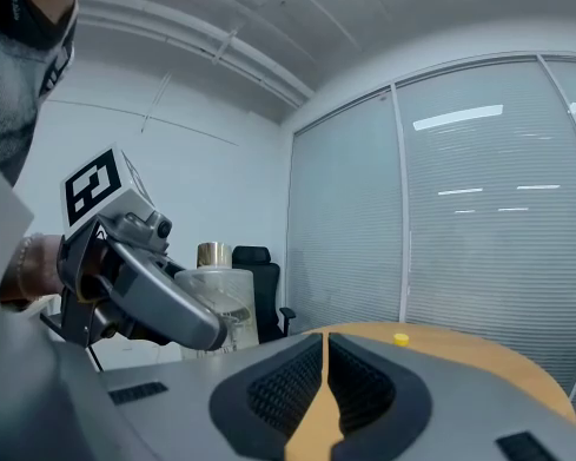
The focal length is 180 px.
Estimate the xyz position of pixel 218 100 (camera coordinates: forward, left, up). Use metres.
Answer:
(1.669, 0.775, 1.353)

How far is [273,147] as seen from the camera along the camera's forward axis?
197.1 cm

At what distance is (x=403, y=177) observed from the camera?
89.8 centimetres

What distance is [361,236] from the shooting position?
1.094m

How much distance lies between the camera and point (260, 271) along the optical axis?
1590mm

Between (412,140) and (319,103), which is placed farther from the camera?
(319,103)

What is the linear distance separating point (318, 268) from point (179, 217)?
1212 millimetres

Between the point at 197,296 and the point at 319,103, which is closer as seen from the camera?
the point at 197,296

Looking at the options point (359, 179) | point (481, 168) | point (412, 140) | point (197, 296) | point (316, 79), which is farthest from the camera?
point (316, 79)

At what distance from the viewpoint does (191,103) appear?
1.524m

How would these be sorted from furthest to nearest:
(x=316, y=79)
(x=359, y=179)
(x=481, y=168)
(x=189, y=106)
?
1. (x=316, y=79)
2. (x=189, y=106)
3. (x=359, y=179)
4. (x=481, y=168)

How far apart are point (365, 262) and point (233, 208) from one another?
4.099 feet

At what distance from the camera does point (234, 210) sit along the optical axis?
66.15 inches

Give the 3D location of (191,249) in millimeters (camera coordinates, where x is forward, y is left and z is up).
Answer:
(1450, 812, -147)

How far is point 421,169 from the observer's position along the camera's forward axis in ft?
2.713

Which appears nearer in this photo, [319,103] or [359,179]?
[359,179]

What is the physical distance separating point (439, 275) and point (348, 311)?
64.7 centimetres

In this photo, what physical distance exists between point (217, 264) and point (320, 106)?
1.894 metres

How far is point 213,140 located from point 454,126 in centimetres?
191.3

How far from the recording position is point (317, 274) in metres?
1.350

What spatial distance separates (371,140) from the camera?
109.8 cm

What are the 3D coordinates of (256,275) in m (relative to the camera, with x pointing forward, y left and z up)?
(1.570, 0.288, -0.393)

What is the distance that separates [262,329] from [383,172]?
155.8cm
